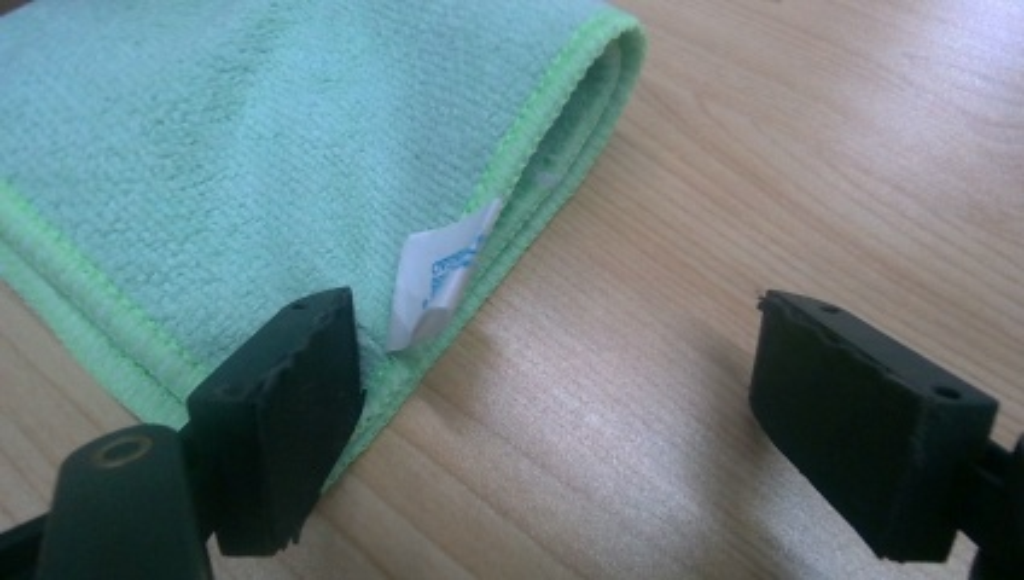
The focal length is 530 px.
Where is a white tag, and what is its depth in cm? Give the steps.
Position in the image: (438, 250)
Edges: (401, 257), (465, 286)
Size in pixels = √((465 - 401)² + (286 - 257)²) = 70 px
Real size ≈ 1.2 cm
Depth = focal length · real size / size in pixels = 530 · 1.2 / 70 = 9.1 cm
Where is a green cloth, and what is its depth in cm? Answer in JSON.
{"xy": [242, 138], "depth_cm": 10.2}
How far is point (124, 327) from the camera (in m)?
0.092
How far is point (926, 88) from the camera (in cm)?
14.0
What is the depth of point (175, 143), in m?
0.114
